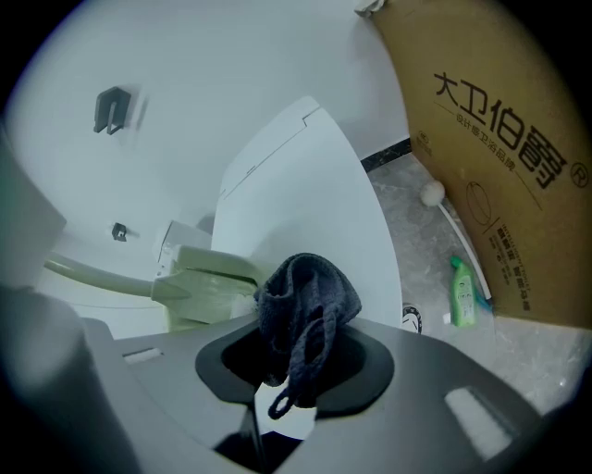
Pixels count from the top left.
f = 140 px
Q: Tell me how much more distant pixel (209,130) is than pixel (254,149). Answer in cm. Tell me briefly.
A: Relative to the camera, pixel (209,130) is deeper than pixel (254,149) by 5.7 cm.
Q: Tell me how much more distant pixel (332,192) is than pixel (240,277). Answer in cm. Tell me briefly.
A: Relative to the camera, pixel (332,192) is deeper than pixel (240,277) by 3.1 cm.
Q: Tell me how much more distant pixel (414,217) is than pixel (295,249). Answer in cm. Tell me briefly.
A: Relative to the camera, pixel (414,217) is deeper than pixel (295,249) by 30.7 cm.
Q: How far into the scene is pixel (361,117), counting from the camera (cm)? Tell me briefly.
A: The camera is separated from pixel (361,117) by 42.0 cm.
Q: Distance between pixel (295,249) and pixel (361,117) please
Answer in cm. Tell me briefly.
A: distance from pixel (295,249) to pixel (361,117) is roughly 62.6 cm
